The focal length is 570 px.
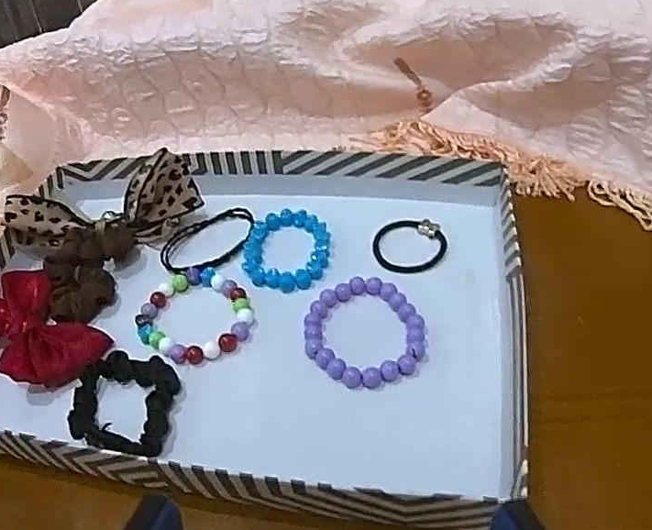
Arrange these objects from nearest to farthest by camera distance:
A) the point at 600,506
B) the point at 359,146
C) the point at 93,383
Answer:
the point at 600,506
the point at 93,383
the point at 359,146

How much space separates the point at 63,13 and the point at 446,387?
751 millimetres

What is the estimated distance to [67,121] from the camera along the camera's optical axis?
1.525ft

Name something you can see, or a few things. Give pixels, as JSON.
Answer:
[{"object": "striped-rim white tray", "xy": [263, 467]}]

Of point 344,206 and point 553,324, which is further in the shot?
point 344,206

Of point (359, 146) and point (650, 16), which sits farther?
point (359, 146)

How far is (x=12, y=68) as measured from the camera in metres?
0.445

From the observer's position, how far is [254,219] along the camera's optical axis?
0.367m

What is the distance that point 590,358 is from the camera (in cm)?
26.7

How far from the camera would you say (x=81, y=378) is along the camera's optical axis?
27.5cm

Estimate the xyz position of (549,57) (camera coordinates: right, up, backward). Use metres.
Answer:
(0.155, 0.153, -0.359)

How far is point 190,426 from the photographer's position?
0.261m

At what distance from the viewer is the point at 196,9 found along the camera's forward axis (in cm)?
42.1

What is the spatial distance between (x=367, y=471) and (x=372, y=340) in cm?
7.5

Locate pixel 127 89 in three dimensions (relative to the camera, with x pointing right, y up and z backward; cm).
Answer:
(-16.5, 15.3, -44.0)

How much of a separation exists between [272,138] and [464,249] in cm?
20.1

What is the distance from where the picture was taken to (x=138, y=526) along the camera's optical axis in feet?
0.309

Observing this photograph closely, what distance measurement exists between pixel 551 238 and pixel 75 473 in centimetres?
30.9
